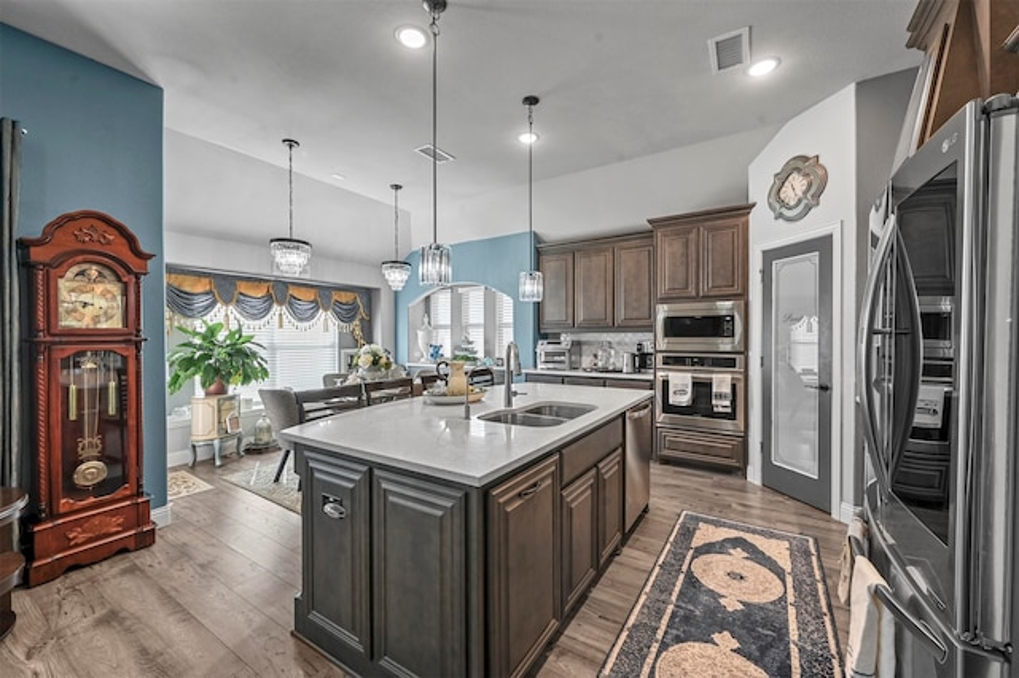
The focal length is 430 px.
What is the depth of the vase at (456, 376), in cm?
270.9
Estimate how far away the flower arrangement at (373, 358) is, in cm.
421.1
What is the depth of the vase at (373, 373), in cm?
438.7
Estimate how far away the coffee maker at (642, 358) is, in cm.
508.6
